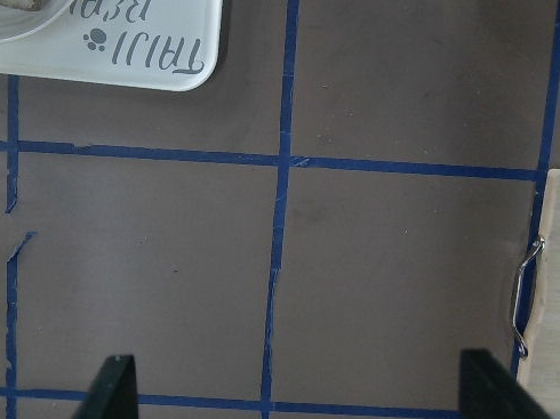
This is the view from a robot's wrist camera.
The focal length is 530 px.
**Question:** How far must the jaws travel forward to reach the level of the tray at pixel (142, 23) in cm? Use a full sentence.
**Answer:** The approach-axis offset between the TCP and the tray at pixel (142, 23) is 32.4 cm.

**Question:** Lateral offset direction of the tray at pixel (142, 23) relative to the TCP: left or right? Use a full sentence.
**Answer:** To grasp the tray at pixel (142, 23), the jaws have to slide left.

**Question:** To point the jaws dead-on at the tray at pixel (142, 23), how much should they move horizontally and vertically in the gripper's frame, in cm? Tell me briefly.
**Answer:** Move 11.2 cm left and 15.4 cm up.

